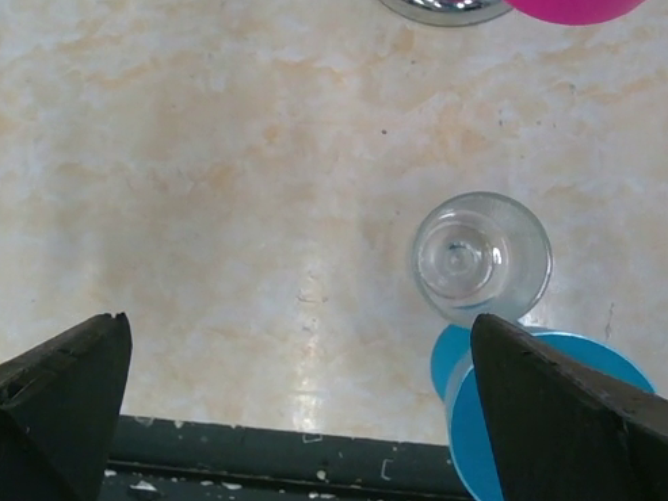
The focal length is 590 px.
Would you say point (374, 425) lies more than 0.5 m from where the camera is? No.
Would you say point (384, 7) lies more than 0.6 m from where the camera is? No.
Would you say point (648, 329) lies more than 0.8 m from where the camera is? No.
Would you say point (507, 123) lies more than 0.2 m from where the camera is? Yes.
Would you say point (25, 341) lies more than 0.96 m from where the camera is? No.
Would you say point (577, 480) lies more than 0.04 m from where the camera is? Yes.
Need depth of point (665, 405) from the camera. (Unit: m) Approx. 0.092 m.
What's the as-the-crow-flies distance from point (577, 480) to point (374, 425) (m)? Approx. 0.325 m.
